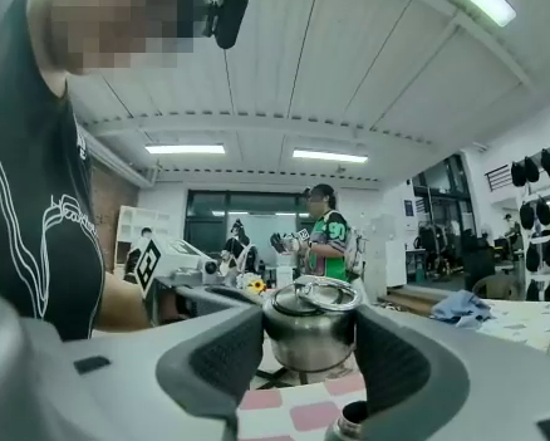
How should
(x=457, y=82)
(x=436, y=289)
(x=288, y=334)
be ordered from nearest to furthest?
(x=288, y=334)
(x=457, y=82)
(x=436, y=289)

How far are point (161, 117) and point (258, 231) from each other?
9.569 feet

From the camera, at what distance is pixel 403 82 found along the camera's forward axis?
1.500 m

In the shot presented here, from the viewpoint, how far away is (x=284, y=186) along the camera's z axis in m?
4.311

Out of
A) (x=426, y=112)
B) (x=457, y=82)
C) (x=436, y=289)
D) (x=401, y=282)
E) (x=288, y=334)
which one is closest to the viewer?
(x=288, y=334)

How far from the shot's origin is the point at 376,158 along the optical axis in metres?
3.224

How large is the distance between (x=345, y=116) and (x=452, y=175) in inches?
191.76

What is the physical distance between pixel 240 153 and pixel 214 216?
168.0 centimetres

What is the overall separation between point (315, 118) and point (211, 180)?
107.64 inches

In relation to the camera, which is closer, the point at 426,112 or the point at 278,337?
the point at 278,337

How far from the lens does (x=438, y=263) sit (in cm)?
368.0

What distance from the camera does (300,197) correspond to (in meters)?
4.559

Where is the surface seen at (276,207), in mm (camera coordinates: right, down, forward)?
(39, -298, 4495)

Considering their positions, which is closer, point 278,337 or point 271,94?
point 278,337

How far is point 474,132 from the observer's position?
1.705 meters

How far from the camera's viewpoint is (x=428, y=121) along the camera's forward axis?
1981 mm

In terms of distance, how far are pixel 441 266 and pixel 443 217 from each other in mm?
1488

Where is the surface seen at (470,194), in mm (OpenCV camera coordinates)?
(6008, -807, 3985)

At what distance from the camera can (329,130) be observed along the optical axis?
2.387 m

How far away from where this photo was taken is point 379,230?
3895mm

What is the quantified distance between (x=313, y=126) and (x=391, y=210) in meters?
3.243

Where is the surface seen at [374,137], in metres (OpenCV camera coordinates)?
(1.471, -1.264, 2.444)
